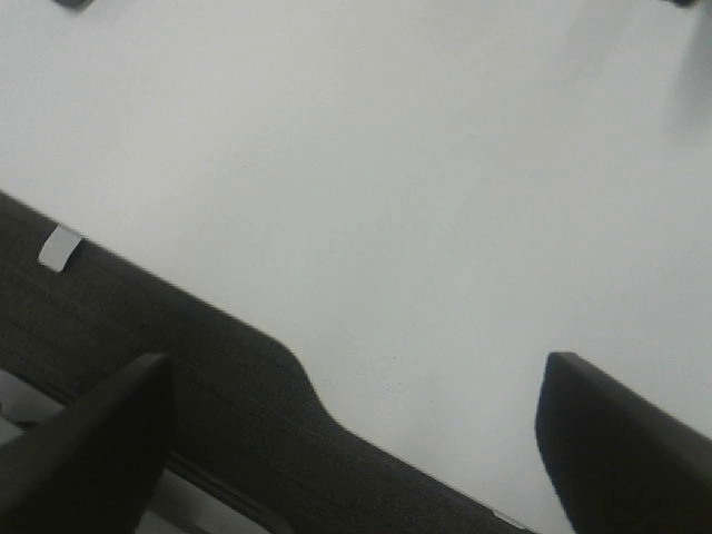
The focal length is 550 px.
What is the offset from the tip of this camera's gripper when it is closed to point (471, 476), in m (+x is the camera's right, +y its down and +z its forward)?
(0.062, 0.094, 0.185)

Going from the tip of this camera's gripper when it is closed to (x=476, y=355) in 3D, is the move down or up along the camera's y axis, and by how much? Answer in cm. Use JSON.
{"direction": "down", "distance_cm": 3.2}

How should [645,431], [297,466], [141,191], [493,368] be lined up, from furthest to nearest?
1. [297,466]
2. [141,191]
3. [493,368]
4. [645,431]

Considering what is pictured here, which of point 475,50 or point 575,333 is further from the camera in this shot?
point 475,50

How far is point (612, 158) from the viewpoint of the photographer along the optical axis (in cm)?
36.4

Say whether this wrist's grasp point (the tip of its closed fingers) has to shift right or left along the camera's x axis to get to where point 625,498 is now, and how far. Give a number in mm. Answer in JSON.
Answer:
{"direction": "right", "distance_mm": 42}

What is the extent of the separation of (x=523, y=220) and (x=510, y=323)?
6.7 centimetres

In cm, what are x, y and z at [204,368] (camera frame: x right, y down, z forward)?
(-30.7, 24.4, 112.8)

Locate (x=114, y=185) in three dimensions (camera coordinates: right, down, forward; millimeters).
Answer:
(-159, -41, 369)

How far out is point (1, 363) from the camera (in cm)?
113.8

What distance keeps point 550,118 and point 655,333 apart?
15.2 cm

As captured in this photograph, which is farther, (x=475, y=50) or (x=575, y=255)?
(x=475, y=50)

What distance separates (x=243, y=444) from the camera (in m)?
1.09

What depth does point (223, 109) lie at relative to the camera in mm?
385

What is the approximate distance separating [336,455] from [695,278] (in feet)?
2.83

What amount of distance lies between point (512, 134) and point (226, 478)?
3.058ft

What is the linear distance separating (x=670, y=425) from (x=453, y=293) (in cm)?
25.0

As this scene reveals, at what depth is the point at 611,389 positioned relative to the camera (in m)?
0.10

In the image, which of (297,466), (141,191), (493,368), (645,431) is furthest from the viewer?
(297,466)

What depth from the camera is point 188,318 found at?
1.15 meters

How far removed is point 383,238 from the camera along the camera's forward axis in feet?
1.15

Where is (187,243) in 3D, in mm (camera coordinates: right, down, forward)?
(-107, -3, 355)

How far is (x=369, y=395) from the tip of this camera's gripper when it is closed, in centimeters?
20.9

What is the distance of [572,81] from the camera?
385 millimetres

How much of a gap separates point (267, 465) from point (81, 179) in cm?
84.3

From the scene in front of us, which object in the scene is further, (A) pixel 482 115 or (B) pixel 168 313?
(B) pixel 168 313

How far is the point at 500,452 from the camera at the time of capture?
0.31m
